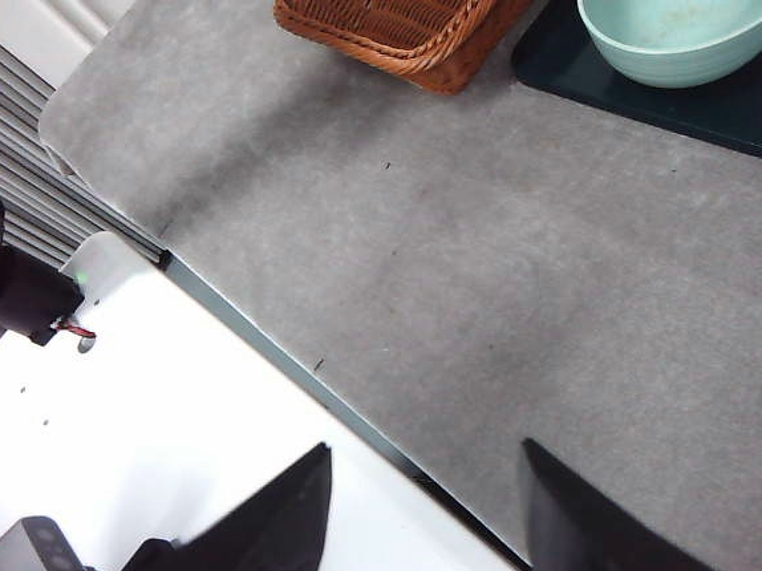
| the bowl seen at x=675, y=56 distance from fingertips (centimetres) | 28 |
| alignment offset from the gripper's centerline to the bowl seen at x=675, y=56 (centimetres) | right 13, then up 9 |
